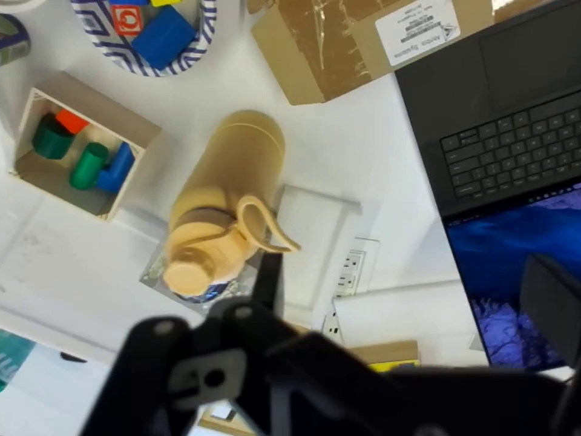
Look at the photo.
Question: Which of the yellow bottle seen at (x=230, y=163) and point (x=338, y=158) is at the front, depth-wise?
Answer: the yellow bottle seen at (x=230, y=163)

Question: depth of point (x=134, y=281)
Answer: 68.4 centimeters

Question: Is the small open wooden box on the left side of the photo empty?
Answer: No, it has coloured blocks inside it.

Question: Based on this photo, what's the distance between the yellow bottle seen at (x=230, y=163) and point (x=339, y=239)?
Answer: 22.9 centimeters

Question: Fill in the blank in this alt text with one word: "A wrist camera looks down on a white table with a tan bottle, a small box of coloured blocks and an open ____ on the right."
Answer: Laptop

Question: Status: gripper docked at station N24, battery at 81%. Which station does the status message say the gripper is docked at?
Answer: The gripper is docked at station N24.

Question: closest to cam between point (x=546, y=19) and point (x=339, y=239)?
Answer: point (x=546, y=19)

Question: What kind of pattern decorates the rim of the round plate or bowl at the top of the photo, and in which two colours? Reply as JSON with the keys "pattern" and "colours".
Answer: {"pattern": "stripes", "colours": ["blue", "white"]}

